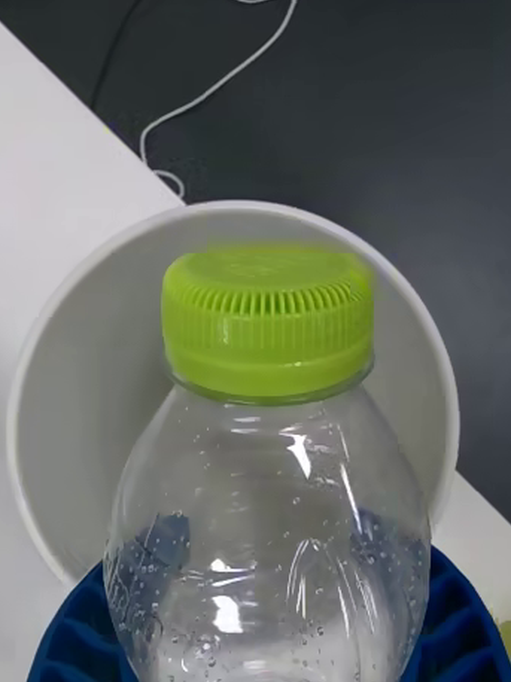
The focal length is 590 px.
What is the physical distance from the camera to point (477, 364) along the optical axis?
1.197 m

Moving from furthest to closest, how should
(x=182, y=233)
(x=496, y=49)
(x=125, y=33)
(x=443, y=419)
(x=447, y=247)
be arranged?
(x=125, y=33)
(x=496, y=49)
(x=447, y=247)
(x=182, y=233)
(x=443, y=419)

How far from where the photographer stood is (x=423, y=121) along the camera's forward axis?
51.82 inches

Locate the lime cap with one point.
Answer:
(265, 314)

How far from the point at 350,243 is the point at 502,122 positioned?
4.004ft

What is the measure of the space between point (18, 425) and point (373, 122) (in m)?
1.242

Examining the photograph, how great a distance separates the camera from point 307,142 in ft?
4.401

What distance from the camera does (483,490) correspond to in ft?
3.754

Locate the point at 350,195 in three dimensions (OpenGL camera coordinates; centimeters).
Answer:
(21.2, 32.2, -130.3)

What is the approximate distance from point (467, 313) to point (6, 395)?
96.9 centimetres

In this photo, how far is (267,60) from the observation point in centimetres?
139.8

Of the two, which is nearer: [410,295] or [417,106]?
[410,295]

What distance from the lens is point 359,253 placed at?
276 mm

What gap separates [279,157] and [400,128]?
0.279 metres

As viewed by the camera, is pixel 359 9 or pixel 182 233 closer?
pixel 182 233

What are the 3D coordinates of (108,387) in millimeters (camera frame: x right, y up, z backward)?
(-89, -29, -359)

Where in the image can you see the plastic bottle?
(271, 572)

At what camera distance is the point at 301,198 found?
1316 millimetres

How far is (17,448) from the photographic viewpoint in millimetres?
273
